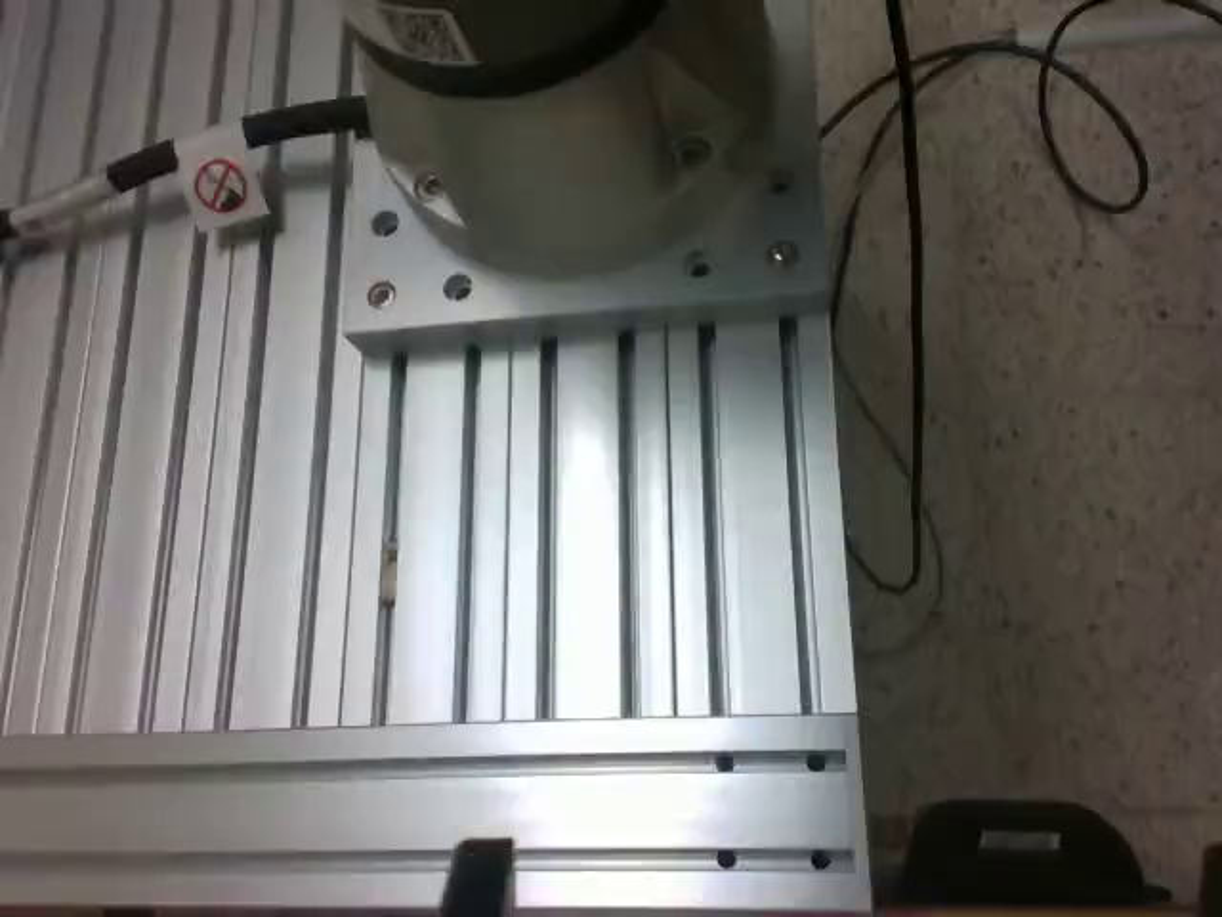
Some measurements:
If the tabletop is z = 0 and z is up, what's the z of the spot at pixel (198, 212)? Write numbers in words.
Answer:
Two centimetres.
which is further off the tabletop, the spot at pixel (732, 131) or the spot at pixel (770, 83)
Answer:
The spot at pixel (732, 131).
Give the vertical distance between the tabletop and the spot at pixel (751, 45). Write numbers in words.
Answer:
Five centimetres.
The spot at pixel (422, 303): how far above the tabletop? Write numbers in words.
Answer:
Two centimetres.
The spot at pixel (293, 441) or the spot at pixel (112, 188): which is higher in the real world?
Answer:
The spot at pixel (112, 188).
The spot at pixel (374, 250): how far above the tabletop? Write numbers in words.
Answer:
Two centimetres.
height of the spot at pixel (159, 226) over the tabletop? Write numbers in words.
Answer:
Zero centimetres.
